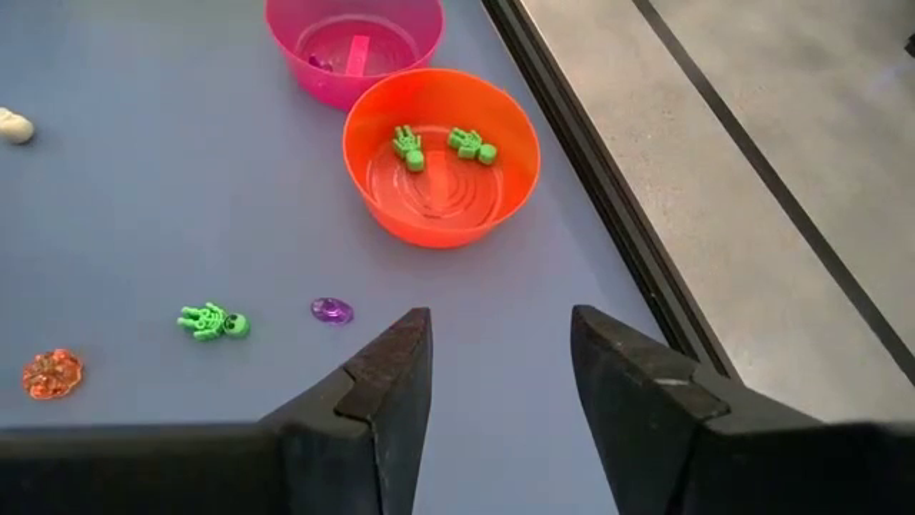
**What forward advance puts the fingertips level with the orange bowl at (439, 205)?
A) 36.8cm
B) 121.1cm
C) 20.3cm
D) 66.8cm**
C

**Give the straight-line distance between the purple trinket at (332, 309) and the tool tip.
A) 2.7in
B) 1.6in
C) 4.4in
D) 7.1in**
D

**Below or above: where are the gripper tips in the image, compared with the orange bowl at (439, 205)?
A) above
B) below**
B

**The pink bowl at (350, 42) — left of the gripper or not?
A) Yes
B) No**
A

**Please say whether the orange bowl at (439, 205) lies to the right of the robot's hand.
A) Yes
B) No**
B

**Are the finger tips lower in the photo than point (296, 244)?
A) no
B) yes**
B

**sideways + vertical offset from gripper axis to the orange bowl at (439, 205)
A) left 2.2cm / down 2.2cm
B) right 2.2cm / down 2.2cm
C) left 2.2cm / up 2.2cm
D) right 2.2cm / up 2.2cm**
A

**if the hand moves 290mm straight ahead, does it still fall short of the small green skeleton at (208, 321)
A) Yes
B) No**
B

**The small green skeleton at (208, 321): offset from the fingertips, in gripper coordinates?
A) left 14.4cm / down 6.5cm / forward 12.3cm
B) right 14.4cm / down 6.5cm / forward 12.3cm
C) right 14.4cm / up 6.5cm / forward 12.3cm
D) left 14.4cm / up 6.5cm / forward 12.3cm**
A

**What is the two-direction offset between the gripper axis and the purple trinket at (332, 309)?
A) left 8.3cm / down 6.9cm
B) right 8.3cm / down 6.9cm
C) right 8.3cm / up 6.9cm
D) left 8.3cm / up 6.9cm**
A

